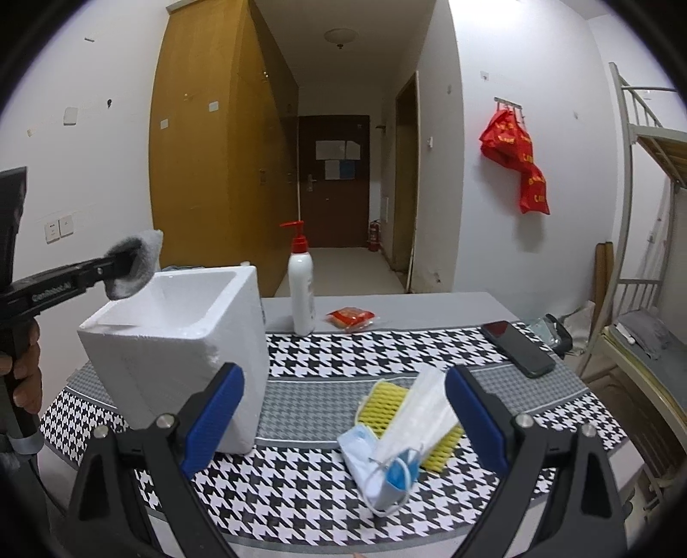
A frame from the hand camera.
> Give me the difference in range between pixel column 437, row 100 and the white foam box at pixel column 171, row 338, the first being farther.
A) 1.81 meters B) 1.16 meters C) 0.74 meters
B
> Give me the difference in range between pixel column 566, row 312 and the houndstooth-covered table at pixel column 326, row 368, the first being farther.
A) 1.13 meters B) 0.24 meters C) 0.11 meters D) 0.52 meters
A
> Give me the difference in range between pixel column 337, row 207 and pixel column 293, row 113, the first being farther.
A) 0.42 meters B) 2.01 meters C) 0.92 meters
C
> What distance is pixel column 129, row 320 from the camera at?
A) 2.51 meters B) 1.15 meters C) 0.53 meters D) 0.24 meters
D
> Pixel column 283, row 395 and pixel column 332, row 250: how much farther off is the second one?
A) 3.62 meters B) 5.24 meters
A
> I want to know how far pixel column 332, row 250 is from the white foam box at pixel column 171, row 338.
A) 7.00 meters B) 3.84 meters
B
